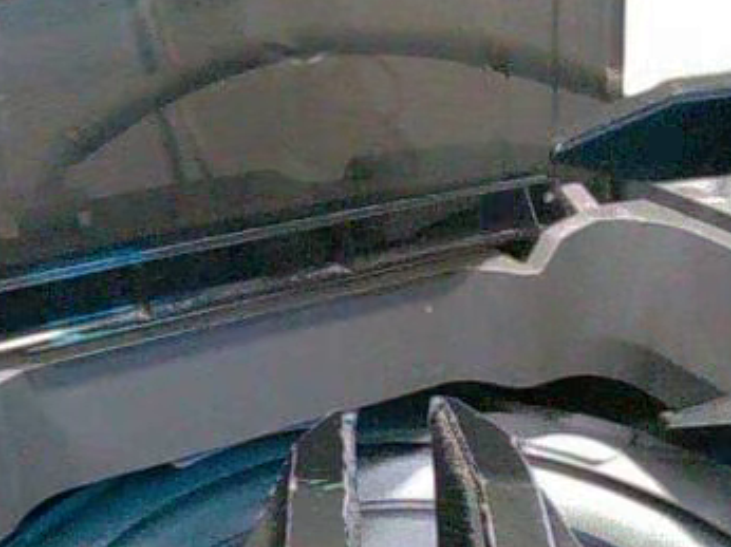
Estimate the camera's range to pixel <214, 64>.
378 millimeters
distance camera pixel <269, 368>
386 millimeters
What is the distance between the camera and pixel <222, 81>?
383 millimeters
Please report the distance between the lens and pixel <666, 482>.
454 millimeters
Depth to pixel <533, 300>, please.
432 millimeters
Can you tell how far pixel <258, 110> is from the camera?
397 millimeters
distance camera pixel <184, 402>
376 millimeters
